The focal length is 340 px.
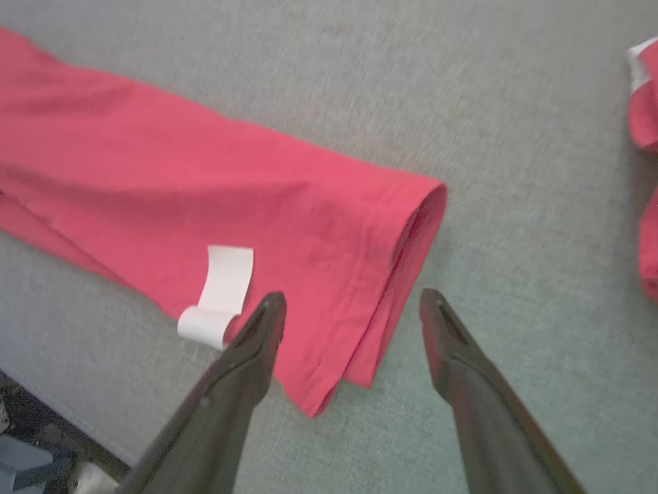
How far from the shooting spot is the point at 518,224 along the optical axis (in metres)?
0.161

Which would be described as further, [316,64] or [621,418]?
[316,64]

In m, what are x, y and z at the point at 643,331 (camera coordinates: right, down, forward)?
(0.142, 0.038, 0.138)

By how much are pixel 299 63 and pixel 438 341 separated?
19.3 cm

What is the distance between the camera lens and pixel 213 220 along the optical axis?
0.603 feet

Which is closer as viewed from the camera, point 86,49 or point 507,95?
point 507,95

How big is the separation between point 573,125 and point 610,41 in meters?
0.061

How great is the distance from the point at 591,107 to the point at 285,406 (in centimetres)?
22.2

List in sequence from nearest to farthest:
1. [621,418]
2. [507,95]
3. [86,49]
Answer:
[621,418]
[507,95]
[86,49]

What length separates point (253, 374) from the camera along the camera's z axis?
3.06 inches

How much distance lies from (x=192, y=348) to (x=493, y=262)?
6.53 inches

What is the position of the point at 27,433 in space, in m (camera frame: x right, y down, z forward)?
(-0.201, 0.124, 0.216)

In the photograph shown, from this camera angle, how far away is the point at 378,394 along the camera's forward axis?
0.159 m

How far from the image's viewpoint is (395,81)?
19.7 centimetres

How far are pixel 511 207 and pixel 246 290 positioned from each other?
13.9cm

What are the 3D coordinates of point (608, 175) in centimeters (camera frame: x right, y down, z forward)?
(13.7, -3.5, 15.9)

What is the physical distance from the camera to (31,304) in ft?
0.742

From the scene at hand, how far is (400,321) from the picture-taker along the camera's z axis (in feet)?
0.535

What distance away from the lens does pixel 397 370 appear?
0.520ft

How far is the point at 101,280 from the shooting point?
0.212 metres

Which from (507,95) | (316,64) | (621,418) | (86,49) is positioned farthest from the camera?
(86,49)

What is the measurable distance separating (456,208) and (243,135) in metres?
0.121
